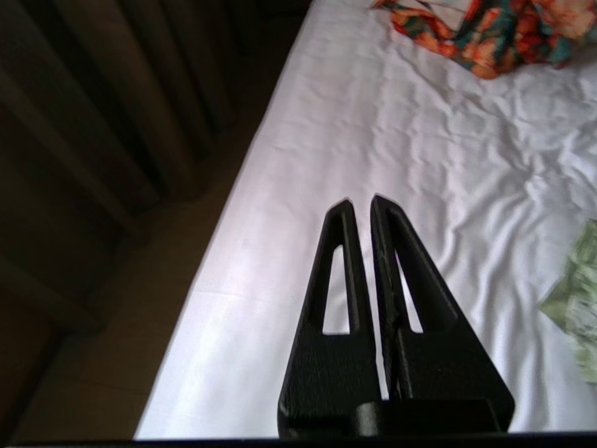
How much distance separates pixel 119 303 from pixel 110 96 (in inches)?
24.23

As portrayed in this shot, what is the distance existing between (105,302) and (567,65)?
1362 millimetres

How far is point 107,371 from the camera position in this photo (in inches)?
45.26

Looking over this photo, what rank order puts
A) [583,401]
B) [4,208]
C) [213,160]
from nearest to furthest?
[583,401]
[4,208]
[213,160]

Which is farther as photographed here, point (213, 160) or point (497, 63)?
point (213, 160)

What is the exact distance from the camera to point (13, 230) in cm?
99.3

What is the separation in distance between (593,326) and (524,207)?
20.0cm

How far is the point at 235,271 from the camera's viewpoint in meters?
0.592

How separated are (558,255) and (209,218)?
110.9 centimetres

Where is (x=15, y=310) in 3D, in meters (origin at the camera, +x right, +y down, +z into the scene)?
(-0.711, 0.219, 1.041)

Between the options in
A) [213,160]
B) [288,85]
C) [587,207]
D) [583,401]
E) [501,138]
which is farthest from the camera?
[213,160]

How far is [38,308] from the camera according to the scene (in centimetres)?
104.9

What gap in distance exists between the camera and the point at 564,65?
0.748 meters

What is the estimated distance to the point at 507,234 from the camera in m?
0.565

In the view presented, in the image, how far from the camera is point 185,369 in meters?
0.517

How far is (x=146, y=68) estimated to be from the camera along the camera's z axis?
1.070 metres

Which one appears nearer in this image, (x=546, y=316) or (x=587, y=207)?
(x=546, y=316)

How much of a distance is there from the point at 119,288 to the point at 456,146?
1097 mm

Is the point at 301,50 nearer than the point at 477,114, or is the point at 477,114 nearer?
the point at 477,114

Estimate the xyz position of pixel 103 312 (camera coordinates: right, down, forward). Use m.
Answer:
(-0.596, 0.272, 1.255)

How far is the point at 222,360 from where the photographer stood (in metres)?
0.517

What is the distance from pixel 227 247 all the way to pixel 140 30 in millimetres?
837

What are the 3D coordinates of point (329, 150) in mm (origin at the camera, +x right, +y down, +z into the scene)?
(54, -128, 702)
